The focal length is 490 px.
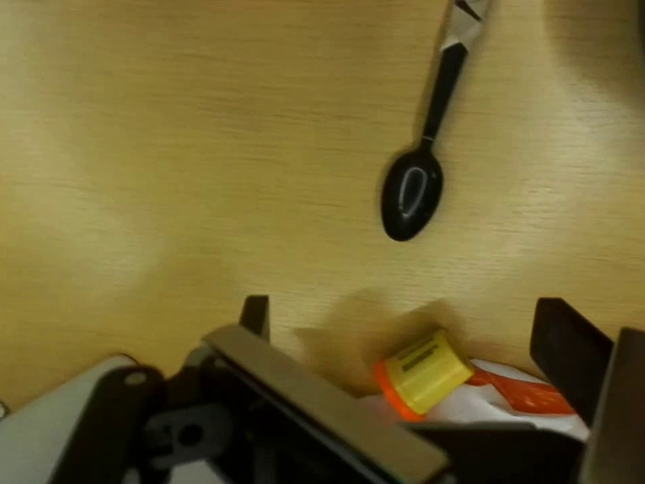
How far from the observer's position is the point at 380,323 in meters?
0.370

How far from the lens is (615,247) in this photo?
0.320 metres

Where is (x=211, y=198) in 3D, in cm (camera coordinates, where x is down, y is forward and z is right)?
(-3.0, 33.9, -7.7)

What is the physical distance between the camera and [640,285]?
331mm

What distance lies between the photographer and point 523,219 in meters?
0.319

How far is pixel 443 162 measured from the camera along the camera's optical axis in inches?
12.14

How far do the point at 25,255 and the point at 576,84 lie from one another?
40.1 cm

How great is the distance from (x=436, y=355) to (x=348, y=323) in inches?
2.75

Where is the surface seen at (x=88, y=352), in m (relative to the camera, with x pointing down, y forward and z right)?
(0.096, 0.421, -0.203)

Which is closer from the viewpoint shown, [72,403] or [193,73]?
[193,73]

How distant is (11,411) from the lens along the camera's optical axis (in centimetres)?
47.0

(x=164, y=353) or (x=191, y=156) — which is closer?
(x=191, y=156)

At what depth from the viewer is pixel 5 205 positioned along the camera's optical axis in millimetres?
363

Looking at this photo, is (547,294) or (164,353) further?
(164,353)

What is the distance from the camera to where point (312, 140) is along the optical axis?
312 millimetres

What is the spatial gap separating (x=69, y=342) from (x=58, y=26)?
0.256m

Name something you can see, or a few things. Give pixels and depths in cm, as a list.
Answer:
- little yellow tub (428, 369): 33.9 cm
- shiny black spoon (411, 191): 30.4 cm

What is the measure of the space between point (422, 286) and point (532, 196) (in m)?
0.093
